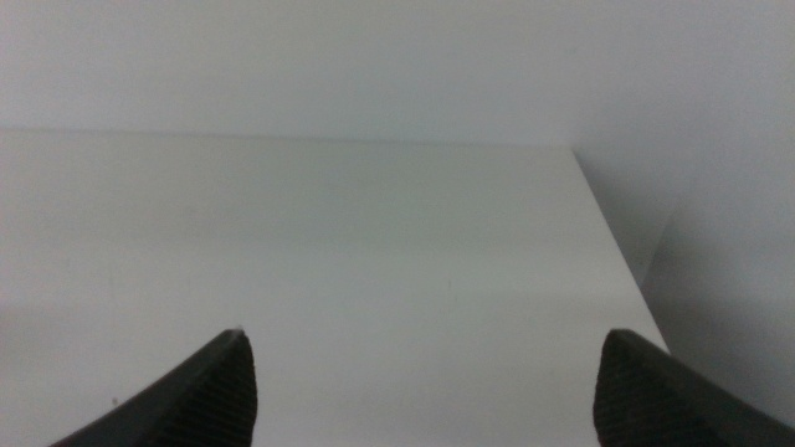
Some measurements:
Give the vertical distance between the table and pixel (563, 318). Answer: About 0.000 m
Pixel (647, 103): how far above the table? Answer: About 0.055 m
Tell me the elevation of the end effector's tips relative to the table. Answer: About 0.202 m
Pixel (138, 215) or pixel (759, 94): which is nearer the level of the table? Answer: Pixel (138, 215)
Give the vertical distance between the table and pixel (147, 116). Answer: About 0.023 m
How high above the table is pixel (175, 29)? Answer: About 0.119 m
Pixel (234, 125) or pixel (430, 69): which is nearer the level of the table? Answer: Pixel (234, 125)
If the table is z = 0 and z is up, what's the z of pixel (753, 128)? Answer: About 0.060 m
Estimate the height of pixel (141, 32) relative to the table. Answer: About 0.115 m
